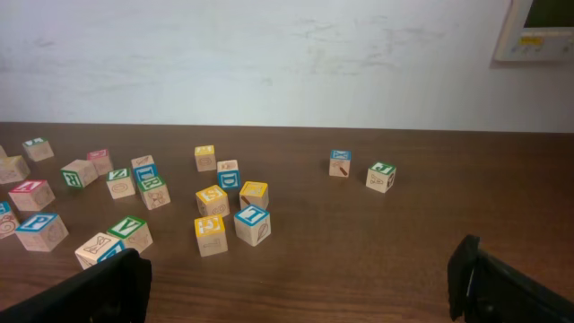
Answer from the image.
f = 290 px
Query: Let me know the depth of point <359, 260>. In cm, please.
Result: 31.2 centimetres
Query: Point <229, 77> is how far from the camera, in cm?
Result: 58.9 centimetres
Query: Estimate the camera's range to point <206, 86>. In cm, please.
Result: 60.1 centimetres
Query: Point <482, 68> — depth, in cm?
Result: 53.8 centimetres
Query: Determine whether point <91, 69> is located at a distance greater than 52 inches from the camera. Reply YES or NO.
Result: NO
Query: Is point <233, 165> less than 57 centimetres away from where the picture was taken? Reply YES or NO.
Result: YES
